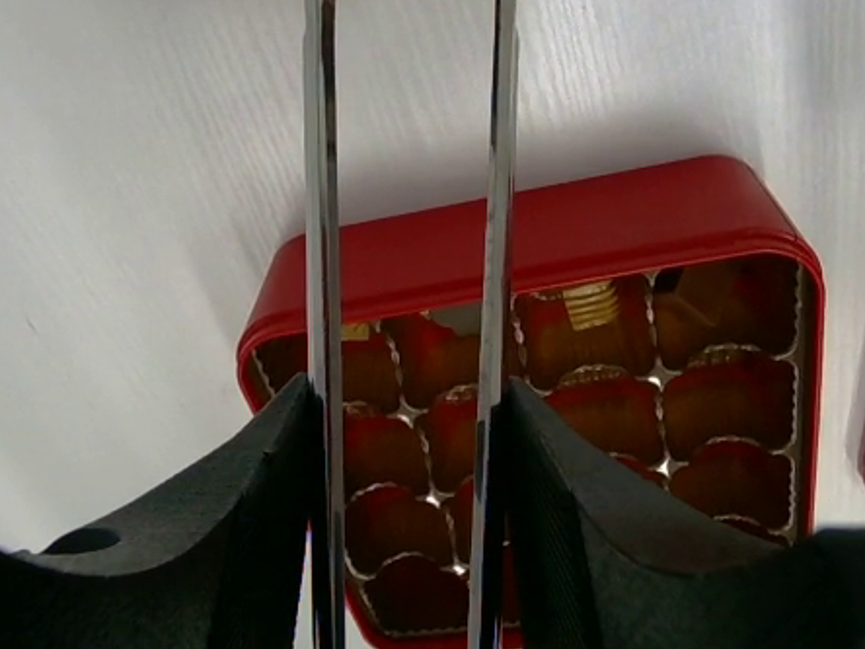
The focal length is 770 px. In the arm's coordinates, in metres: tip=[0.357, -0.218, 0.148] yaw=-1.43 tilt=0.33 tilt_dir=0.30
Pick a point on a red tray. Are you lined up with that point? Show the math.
Red tray: at (638, 225)
Where the gripper would land: (431, 146)
Offset right in the image ≈ 0.064 m
Offset up in the image ≈ -0.008 m
Image right, in the arm's axes = (cos(yaw), sin(yaw)) = (cos(-1.43), sin(-1.43)) = (0.140, -0.990)
Image up, in the arm's axes = (-sin(yaw), cos(yaw)) = (0.990, 0.140)
Move = offset right × image right + offset up × image up = 0.064 × (0.140, -0.990) + (-0.008) × (0.990, 0.140) = (0.001, -0.064) m
New position = tip + move = (0.357, -0.218) + (0.001, -0.064) = (0.358, -0.282) m
Length of the move = √(0.001² + (-0.064)²) = 0.064 m
Lined up (within 0.02 m)? 0.064 ≥ 0.02, so no
